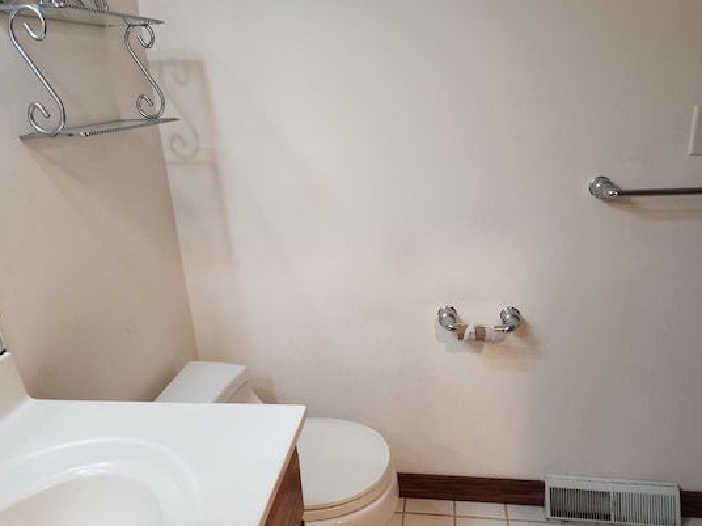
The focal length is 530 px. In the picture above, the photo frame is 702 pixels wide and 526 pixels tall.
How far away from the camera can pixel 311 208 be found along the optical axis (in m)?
1.56

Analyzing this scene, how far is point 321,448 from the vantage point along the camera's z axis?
4.68 ft

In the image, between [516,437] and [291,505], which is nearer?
[291,505]

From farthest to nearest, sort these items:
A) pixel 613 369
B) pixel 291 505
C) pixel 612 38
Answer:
pixel 613 369 → pixel 612 38 → pixel 291 505

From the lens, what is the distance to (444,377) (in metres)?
1.67

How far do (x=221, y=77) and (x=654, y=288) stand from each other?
1347 mm

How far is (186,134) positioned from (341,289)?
640 mm

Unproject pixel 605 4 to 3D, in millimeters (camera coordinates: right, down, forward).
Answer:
(623, -632, 1284)

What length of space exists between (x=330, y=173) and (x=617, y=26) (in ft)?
2.69

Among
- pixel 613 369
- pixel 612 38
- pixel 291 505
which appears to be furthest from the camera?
pixel 613 369

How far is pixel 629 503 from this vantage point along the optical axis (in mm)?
1642

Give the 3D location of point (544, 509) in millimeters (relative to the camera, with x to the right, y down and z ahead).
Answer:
(641, 819, 1725)

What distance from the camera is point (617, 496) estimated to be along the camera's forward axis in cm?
165

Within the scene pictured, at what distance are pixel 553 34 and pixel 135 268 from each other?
123 cm

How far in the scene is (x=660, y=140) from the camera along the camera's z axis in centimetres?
136

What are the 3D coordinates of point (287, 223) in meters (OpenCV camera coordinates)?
(-0.19, -0.12, 1.59)

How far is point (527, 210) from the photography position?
1.46 meters

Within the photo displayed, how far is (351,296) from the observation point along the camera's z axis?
1.63 m

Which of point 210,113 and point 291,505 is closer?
point 291,505

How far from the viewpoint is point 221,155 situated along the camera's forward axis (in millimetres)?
1563

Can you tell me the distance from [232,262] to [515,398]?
0.98 metres

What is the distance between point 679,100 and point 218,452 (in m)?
1.35

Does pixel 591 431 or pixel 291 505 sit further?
pixel 591 431
